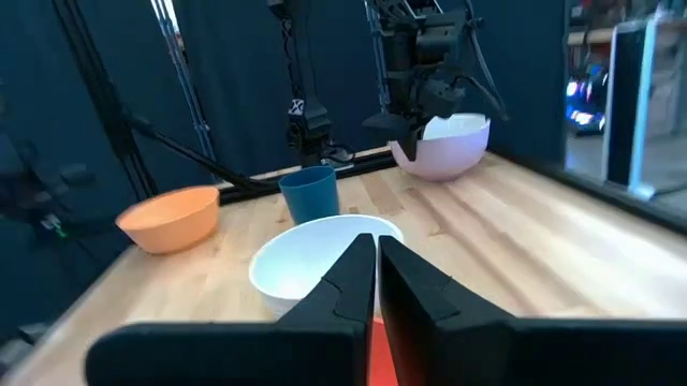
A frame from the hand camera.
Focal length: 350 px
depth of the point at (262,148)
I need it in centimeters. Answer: Maybe 116.5 centimeters.
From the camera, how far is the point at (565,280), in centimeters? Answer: 33.4 centimeters.
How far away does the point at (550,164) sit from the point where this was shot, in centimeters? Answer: The camera is 57.0 centimeters from the point at (550,164).
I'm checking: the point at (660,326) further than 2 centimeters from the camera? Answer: yes
